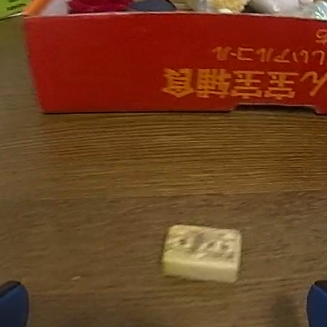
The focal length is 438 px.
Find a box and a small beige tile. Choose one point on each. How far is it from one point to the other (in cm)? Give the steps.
Box: at (253, 70), depth ≈ 26.4 cm
Small beige tile: at (201, 261), depth ≈ 17.8 cm
Offset across the image ≈ 10.9 cm
Depth offset = 26.4 - 17.8 = 8.6 cm
Total distance = √(offset across the image² + depth offset²) = √(10.9² + 8.6²) = 13.9 cm
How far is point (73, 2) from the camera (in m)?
0.32
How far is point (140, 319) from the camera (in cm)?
17.0
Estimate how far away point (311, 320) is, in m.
0.14
